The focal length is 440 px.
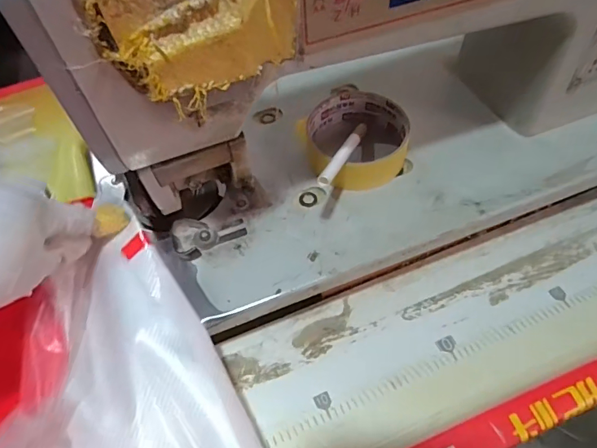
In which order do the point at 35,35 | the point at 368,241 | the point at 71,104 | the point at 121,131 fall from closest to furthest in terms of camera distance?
the point at 35,35 → the point at 71,104 → the point at 121,131 → the point at 368,241

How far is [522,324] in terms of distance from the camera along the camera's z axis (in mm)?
335

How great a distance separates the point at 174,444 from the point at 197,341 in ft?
0.198

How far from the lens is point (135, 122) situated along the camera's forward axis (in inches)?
9.01

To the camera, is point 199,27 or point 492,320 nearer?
point 199,27

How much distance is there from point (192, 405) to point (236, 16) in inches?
8.56

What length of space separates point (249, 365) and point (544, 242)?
0.866ft

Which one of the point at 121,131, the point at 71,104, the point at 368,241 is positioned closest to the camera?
the point at 71,104

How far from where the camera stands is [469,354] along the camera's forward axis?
0.323m

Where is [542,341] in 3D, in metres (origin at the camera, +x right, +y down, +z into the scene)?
(0.180, 0.087, 0.326)

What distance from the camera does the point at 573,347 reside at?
0.319 metres

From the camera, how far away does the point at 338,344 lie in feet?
1.091

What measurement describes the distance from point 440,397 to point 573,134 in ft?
0.778

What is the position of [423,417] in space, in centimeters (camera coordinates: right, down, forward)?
(8.5, 13.1, 30.0)

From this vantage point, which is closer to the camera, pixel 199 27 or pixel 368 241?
pixel 199 27

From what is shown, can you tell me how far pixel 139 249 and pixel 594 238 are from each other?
1.214ft

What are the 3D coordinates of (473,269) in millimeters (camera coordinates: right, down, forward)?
(143, 38, 362)

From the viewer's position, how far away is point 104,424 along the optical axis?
0.868 ft

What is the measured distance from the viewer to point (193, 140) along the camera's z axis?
0.838ft

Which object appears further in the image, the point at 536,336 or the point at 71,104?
the point at 536,336

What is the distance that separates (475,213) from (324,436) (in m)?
0.191

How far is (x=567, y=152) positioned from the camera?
353 mm

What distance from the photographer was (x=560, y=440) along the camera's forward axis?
0.903 m
